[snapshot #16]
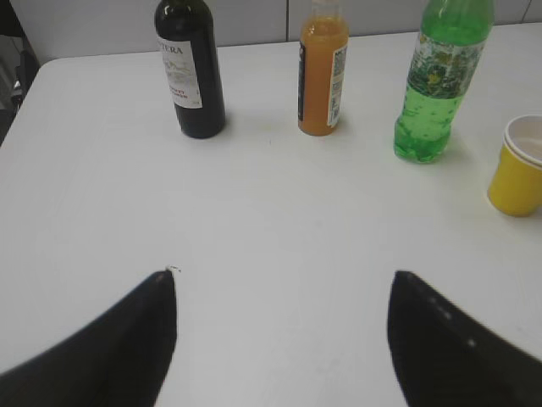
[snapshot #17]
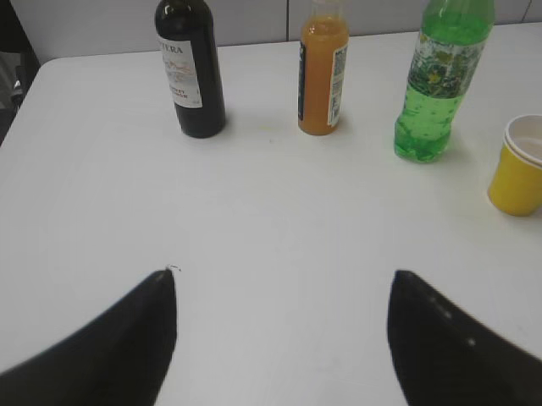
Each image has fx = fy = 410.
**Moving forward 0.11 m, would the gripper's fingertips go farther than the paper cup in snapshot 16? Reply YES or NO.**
NO

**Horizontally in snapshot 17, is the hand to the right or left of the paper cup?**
Left

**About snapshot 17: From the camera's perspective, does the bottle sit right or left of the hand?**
Right

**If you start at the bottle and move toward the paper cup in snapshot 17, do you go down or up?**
Down

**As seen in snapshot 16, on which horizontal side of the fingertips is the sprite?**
Right

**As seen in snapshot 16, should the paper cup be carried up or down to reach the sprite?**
Up

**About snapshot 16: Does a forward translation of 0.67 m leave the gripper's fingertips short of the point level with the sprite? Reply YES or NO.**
NO

